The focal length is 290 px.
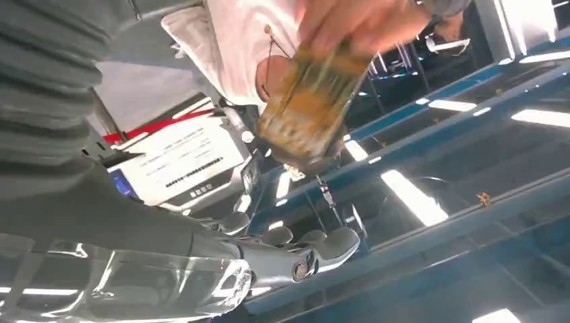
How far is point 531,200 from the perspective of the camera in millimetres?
2422

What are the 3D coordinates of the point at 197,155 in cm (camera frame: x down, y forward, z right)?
(-16.9, 650.8, -196.3)

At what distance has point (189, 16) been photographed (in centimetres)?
80.9

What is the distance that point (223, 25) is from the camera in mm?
798

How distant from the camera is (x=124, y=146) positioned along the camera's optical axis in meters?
1.856

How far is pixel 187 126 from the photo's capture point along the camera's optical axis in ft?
21.141

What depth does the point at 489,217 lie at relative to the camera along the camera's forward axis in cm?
247.9

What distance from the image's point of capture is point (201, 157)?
650.3cm

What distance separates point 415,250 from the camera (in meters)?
2.539

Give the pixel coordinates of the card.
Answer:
[306,115]
